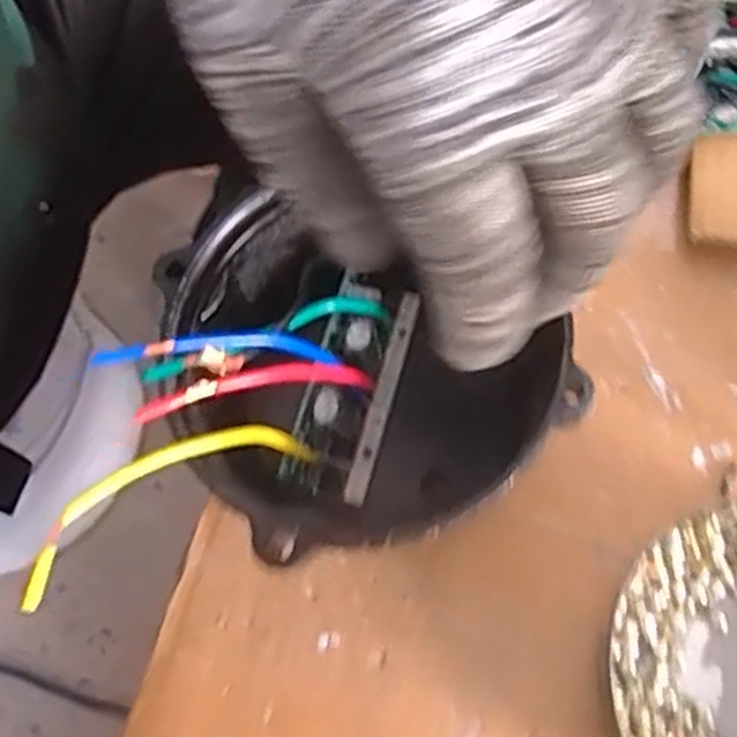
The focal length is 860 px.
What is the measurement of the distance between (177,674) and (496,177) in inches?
9.23

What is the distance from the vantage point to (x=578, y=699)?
1.039 feet

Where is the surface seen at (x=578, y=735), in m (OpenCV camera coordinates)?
(0.074, 0.123, 0.313)

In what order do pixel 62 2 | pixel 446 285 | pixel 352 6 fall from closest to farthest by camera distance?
pixel 352 6 < pixel 446 285 < pixel 62 2

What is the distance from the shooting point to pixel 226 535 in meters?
0.340

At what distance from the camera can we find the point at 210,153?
1.604ft

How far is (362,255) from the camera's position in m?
0.219

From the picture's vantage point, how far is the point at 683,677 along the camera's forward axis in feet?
1.001

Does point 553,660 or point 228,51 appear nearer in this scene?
point 228,51

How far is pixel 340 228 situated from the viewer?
0.213m

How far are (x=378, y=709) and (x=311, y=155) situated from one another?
20.7cm

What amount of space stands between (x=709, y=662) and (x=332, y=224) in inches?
8.25

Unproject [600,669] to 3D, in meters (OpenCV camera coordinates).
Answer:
(0.084, 0.104, 0.318)

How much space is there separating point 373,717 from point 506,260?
0.207m

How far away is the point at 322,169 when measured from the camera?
0.201 meters

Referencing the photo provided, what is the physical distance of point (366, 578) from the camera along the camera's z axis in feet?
1.098

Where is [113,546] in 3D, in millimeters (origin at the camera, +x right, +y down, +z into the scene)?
(-240, 163, 921)

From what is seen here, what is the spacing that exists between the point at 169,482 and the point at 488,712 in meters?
0.656

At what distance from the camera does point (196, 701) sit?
32.7cm

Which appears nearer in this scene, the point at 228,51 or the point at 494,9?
the point at 494,9

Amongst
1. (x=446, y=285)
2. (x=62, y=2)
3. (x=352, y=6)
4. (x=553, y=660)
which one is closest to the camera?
(x=352, y=6)

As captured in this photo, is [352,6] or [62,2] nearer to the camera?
[352,6]

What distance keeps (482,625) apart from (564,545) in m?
0.041
